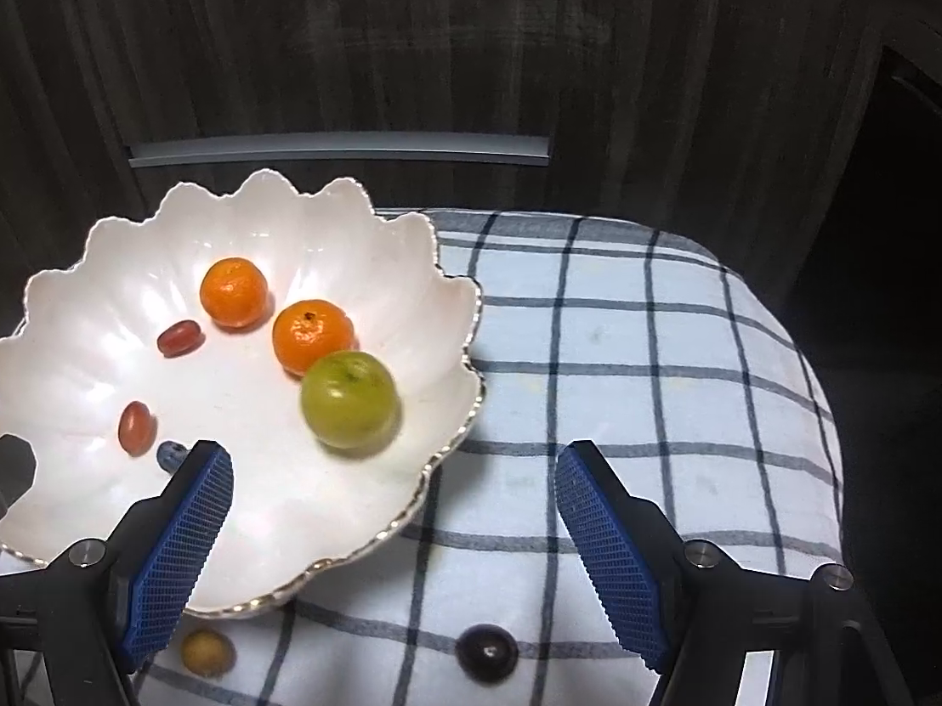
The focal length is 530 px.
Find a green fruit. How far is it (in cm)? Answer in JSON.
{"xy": [351, 402], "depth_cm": 24.1}
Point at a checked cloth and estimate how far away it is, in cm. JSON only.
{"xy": [615, 333], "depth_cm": 30.9}
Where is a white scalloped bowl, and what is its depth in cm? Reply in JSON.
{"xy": [309, 510], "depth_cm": 24.2}
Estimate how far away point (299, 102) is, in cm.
59.8
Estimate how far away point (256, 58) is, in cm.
56.1
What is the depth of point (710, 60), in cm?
46.3
